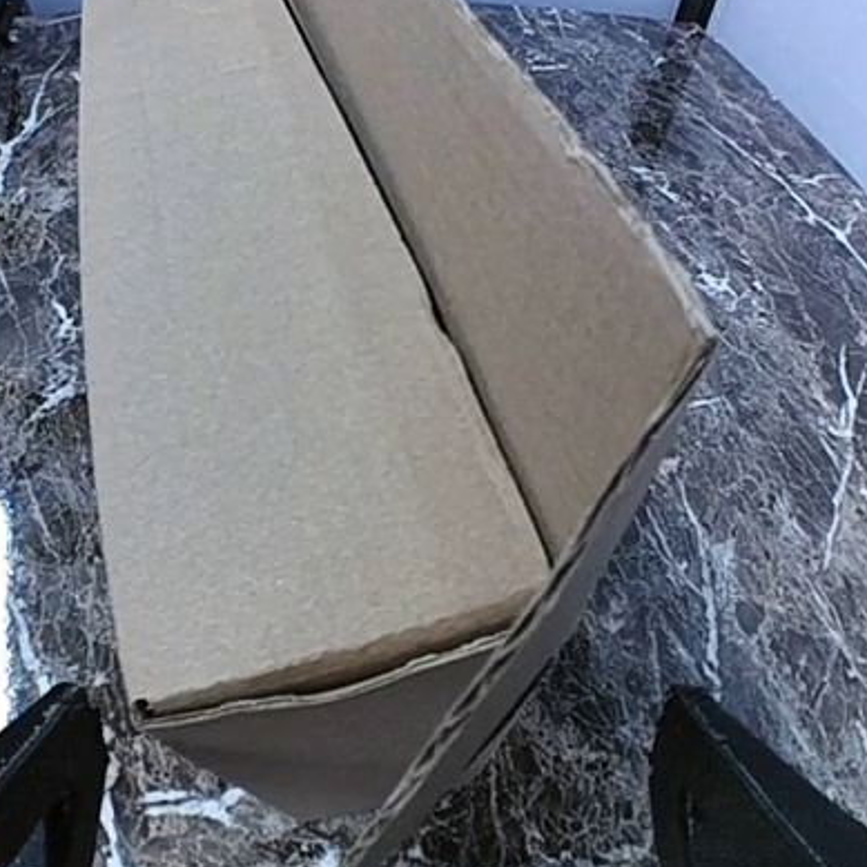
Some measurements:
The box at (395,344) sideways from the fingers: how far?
right 0.2 centimetres
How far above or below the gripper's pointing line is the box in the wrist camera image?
up 3.6 centimetres
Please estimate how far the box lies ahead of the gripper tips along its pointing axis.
4.6 centimetres
